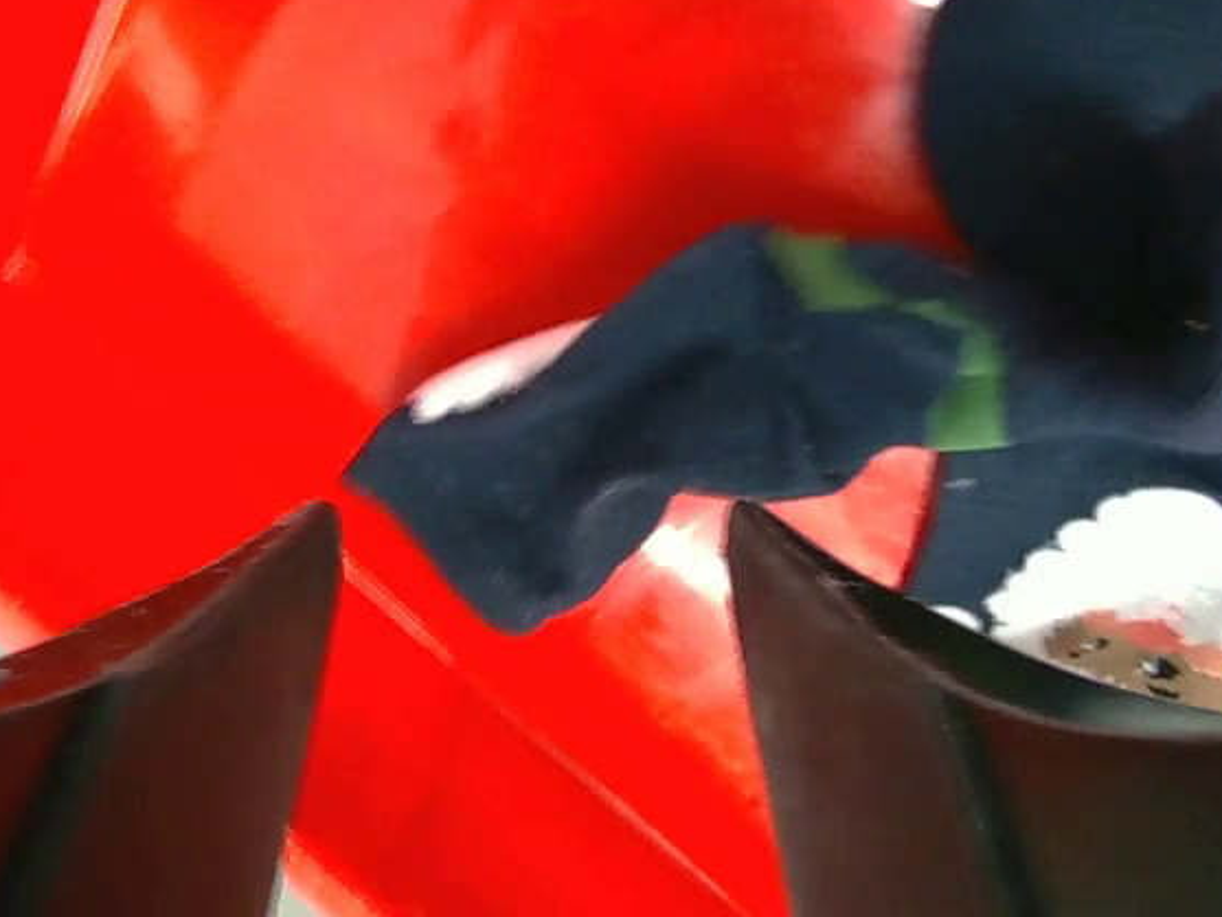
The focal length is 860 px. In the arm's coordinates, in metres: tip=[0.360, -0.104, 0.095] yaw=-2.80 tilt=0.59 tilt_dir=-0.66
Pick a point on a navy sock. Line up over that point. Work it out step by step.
Navy sock: pixel (575, 446)
Spot straight below the gripper: (607, 414)
Gap right in the picture ≈ -0.007 m
Gap up in the picture ≈ -0.009 m
Picture right, in the arm's axes = (cos(yaw), sin(yaw)) = (cos(-2.80), sin(-2.80)) = (-0.942, -0.335)
Picture up, in the arm's axes = (-sin(yaw), cos(yaw)) = (0.335, -0.942)
Move = gap right · picture right + gap up · picture up = -0.007 · (-0.942, -0.335) + (-0.009) · (0.335, -0.942) = (0.004, 0.011) m
New position = tip + move = (0.360, -0.104) + (0.004, 0.011) = (0.364, -0.093) m
Length of the move = √(0.004² + 0.011²) = 0.012 m
Lined up to begin with (within 0.02 m)? 0.012 < 0.02, so yes
